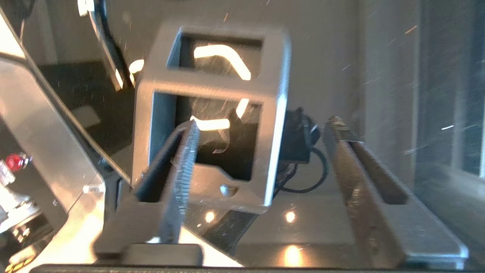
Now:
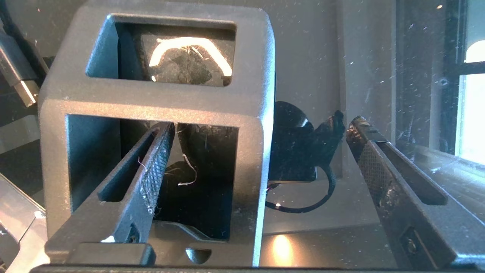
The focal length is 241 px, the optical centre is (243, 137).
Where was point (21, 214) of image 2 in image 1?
[72, 187]
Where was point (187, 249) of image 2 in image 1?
[221, 187]
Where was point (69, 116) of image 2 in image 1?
[155, 93]
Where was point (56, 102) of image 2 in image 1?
[148, 83]
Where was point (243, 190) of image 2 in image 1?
[262, 146]
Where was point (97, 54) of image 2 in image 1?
[172, 55]
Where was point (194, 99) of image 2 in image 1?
[234, 85]
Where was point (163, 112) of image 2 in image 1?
[213, 93]
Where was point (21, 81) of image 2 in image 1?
[114, 72]
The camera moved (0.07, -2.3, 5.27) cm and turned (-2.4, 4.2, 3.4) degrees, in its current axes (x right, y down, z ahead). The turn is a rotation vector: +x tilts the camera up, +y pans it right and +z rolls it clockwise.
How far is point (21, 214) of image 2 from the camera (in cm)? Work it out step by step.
Match in image 1: (72, 187)
Lens distortion: too large to triangulate
Depth ~ 35.9 cm
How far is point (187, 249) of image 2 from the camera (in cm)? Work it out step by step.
Match in image 1: (221, 187)
Lens distortion: small
Without the rotation = (221, 187) rotated by (2.4, -4.2, -3.4) degrees = (206, 179)
Parallax in y = 179 - 249 = -70 px
Pixels from centre = 179 - 137 = 42 px
Depth = (focal length * move down - pixels from centre * move ahead) / parallax = (241 * (-2.3) - 42 * 5.27) / (-70) = (-554.3 - 221.34) / (-70) = -775.64 / (-70) = 11.1 cm
